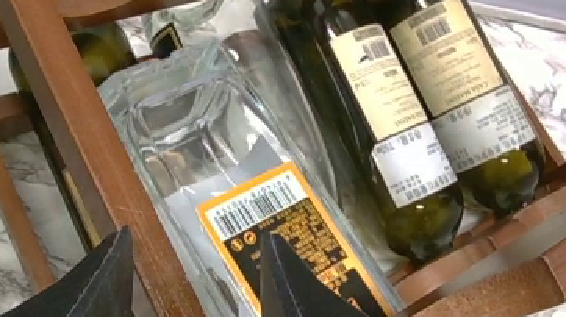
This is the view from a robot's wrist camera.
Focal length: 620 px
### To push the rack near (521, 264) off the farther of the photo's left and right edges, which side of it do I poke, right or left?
right

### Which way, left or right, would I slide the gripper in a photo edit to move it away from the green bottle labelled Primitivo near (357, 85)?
left

